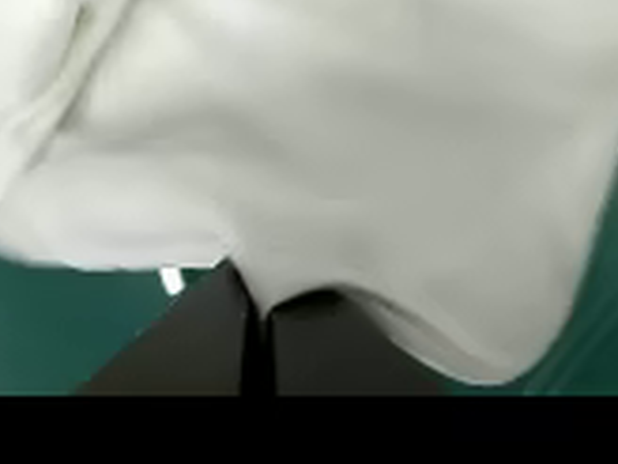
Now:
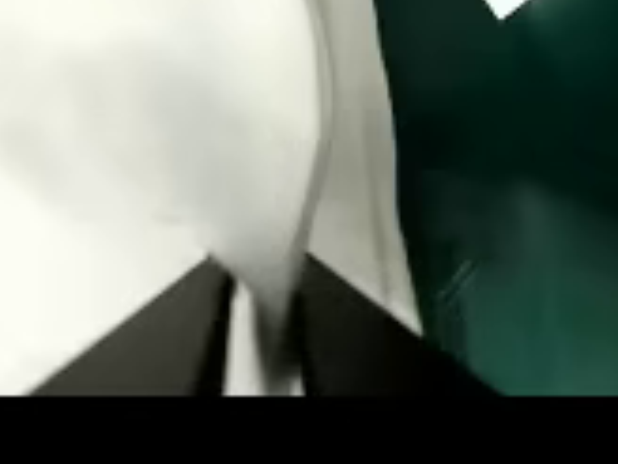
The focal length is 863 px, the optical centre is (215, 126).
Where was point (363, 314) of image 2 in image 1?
on the gripper
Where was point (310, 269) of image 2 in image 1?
on the gripper
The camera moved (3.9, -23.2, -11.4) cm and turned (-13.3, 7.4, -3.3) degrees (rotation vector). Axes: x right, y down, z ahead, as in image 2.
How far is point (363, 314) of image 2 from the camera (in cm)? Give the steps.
In image 1: it moves with the camera, so can't triangulate
Depth by eye ≈ 12.9 cm
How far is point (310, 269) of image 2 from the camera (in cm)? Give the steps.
In image 1: it moves with the camera, so can't triangulate
Depth by eye ≈ 14.9 cm
